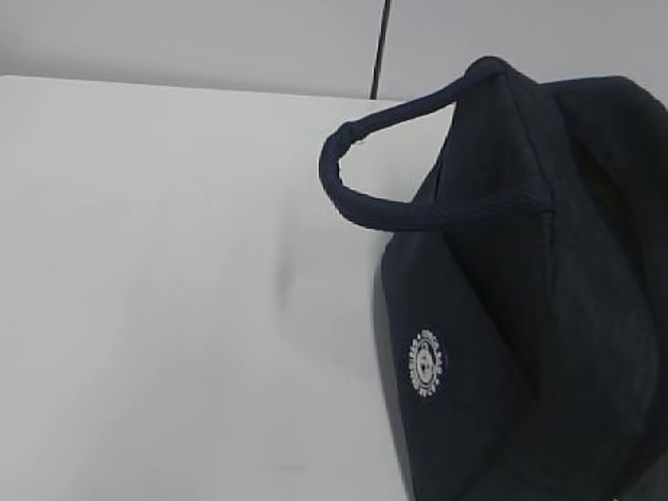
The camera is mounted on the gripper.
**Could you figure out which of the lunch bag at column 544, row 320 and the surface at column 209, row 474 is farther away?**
The surface at column 209, row 474.

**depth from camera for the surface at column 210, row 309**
Roughly 0.492 metres.

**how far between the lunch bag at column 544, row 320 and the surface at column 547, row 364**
Roughly 0.019 metres.

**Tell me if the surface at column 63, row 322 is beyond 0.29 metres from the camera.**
Yes.

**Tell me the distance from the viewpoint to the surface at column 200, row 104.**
Roughly 0.657 metres.

